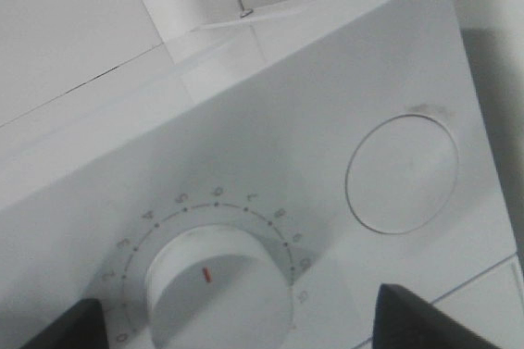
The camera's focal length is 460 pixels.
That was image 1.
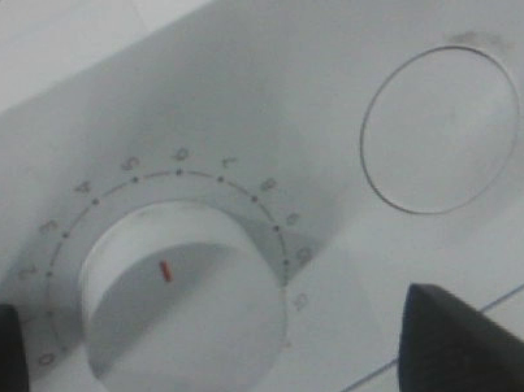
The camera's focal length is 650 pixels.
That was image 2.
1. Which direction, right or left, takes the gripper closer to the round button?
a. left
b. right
b
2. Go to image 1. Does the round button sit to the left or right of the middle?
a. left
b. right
b
